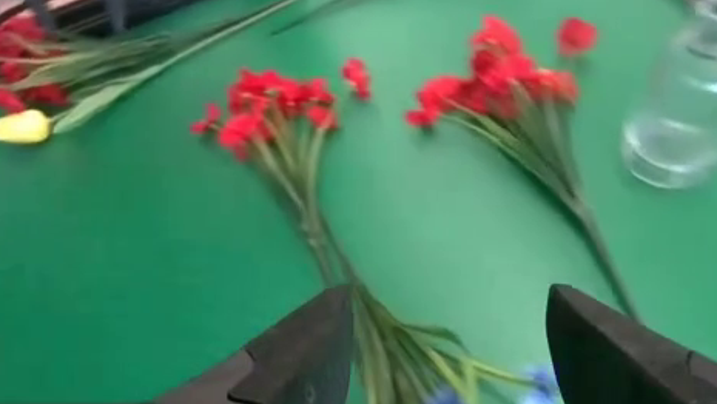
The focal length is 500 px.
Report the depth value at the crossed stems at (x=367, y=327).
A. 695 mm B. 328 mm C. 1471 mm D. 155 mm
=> B.
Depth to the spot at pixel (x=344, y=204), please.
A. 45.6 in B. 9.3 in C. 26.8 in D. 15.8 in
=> D.
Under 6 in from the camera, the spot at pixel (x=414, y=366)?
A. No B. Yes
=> A.
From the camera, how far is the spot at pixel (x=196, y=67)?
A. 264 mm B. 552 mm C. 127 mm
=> B.
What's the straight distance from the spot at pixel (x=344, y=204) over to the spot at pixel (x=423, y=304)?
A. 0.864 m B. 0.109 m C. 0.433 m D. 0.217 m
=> B.
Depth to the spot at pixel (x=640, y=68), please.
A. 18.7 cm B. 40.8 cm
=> B.
